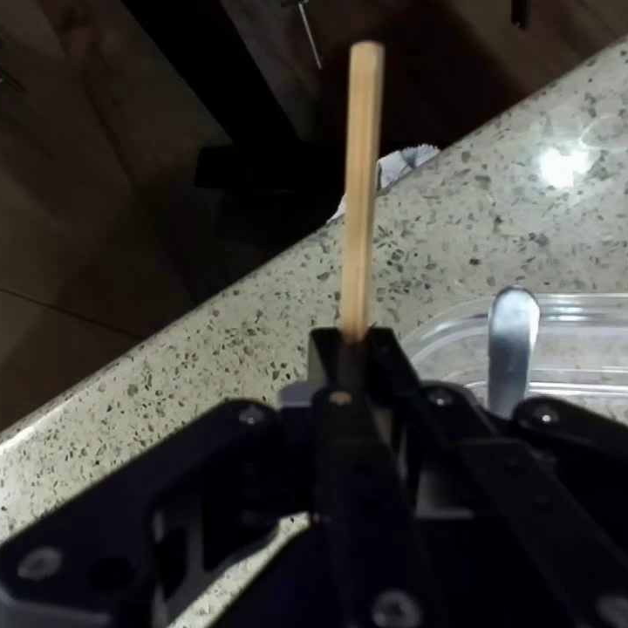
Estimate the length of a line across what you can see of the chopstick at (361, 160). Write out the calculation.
Physical size ≈ 7.1 cm
Endpoints: (354, 341), (367, 40)
Apparent size = √((367 - 354)² + (341 - 40)²) = 301 px
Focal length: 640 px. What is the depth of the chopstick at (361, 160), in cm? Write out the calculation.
Depth = focal length · physical size / apparent size = 640 · 7.1 / 301 = 15.1 cm
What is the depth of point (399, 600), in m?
0.071
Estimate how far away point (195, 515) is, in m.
0.106
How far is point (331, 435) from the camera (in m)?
0.114
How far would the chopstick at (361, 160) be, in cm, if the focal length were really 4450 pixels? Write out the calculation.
Depth = focal length · physical size / apparent size = 4450 · 7.1 / 301 = 105.0 cm
